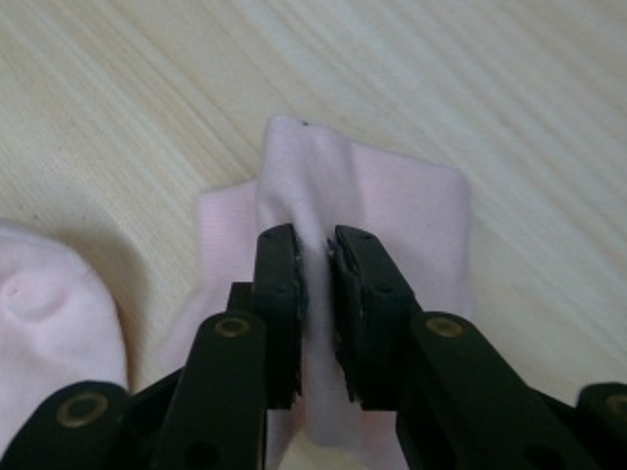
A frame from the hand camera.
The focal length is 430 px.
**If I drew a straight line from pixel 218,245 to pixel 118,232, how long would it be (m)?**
0.037

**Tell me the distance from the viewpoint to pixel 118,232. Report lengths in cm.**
14.5

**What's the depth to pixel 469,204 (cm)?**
14.4

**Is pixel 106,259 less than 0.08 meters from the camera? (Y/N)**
N

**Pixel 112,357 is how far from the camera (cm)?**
14.3

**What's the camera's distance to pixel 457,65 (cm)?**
14.8

